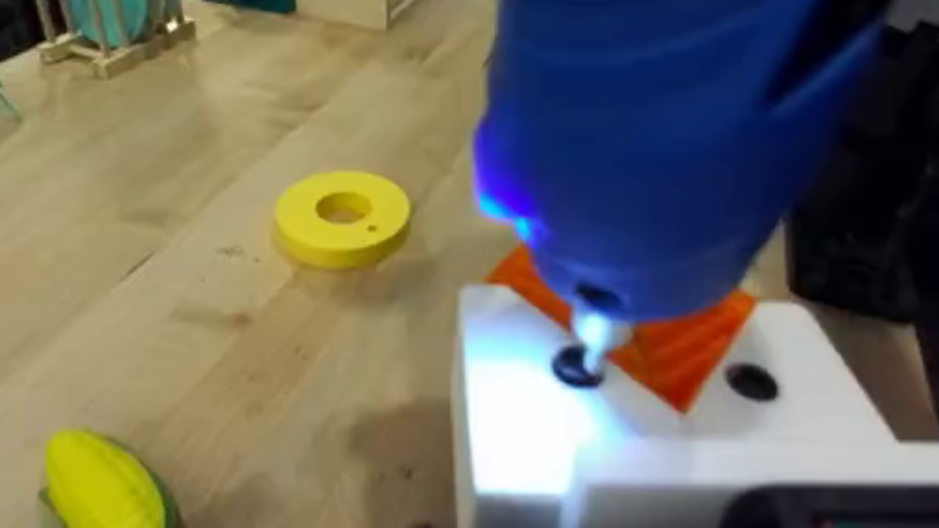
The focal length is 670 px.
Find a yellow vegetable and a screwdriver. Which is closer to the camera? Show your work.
Yellow vegetable: pixel (104, 482), depth ≈ 27.1 cm
Screwdriver: pixel (677, 67), depth ≈ 8.9 cm
Comparison: 8.9 < 27.1
Answer: screwdriver
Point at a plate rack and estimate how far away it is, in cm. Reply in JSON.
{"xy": [117, 60], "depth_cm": 63.6}
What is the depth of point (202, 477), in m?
0.307
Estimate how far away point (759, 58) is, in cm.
8.6
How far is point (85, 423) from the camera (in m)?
0.329
